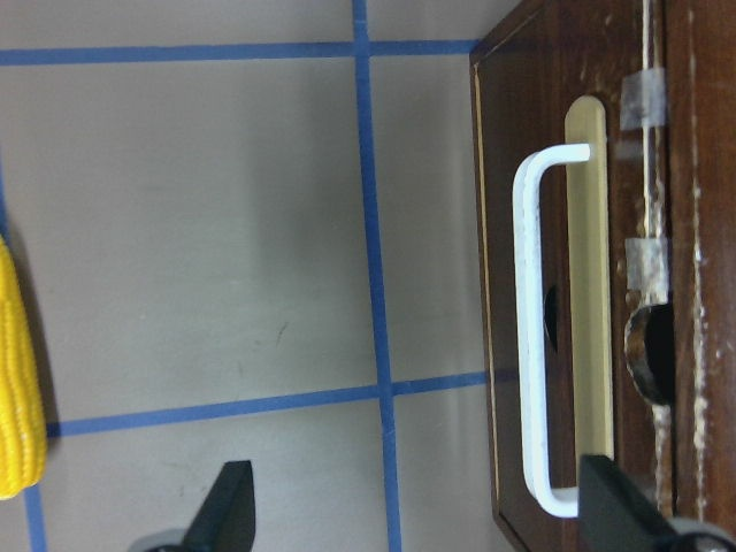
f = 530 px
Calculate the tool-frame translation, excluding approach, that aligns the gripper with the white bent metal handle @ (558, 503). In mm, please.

Right 72 mm and down 54 mm.

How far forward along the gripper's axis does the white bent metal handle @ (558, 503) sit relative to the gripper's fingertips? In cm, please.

About 7.8 cm.

